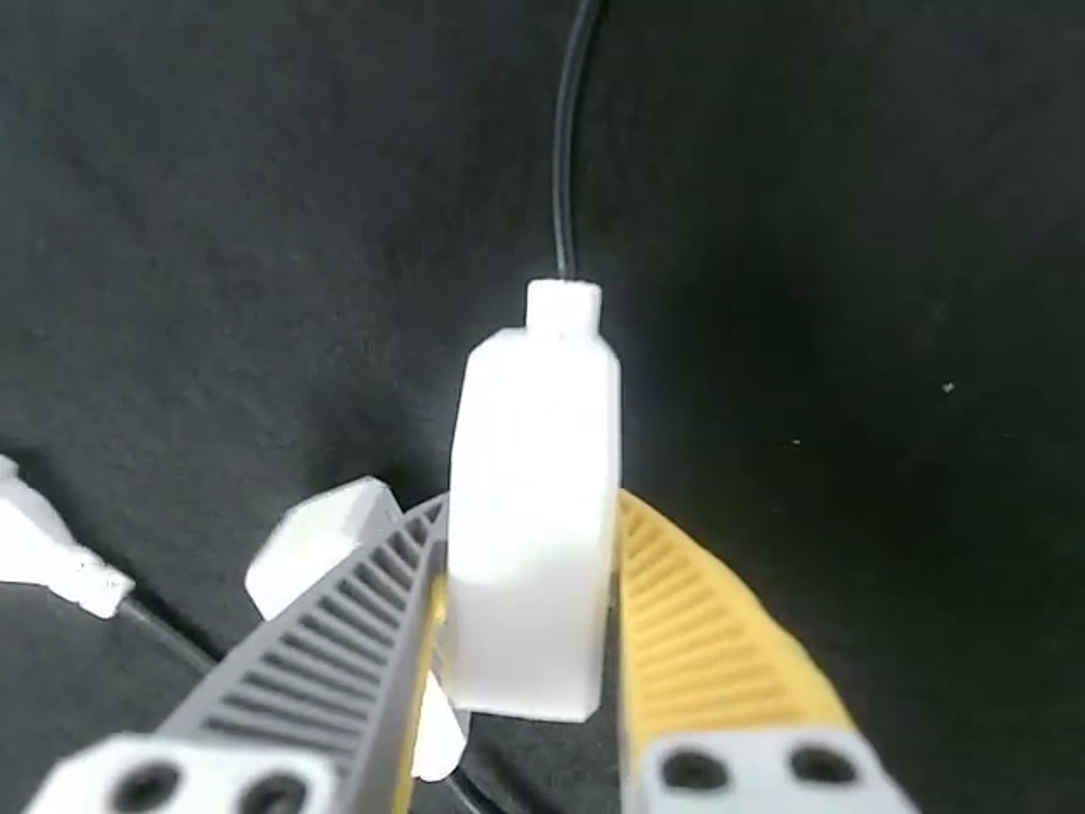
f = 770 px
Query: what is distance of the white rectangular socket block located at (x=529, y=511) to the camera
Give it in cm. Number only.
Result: 9.9
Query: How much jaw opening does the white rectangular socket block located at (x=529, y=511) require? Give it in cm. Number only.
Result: 2.2
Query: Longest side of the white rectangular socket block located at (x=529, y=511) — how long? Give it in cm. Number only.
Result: 6.0
